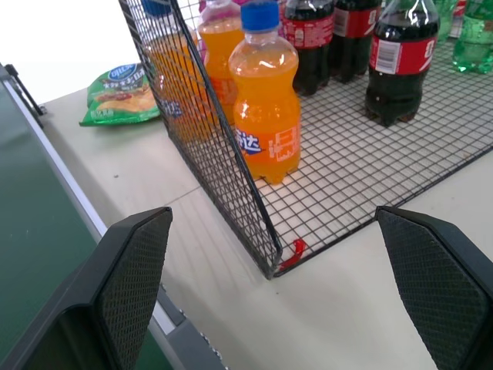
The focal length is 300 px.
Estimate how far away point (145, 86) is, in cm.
45.5
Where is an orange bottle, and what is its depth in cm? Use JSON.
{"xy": [264, 59], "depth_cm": 23.0}
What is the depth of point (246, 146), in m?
0.28
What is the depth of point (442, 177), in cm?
28.0
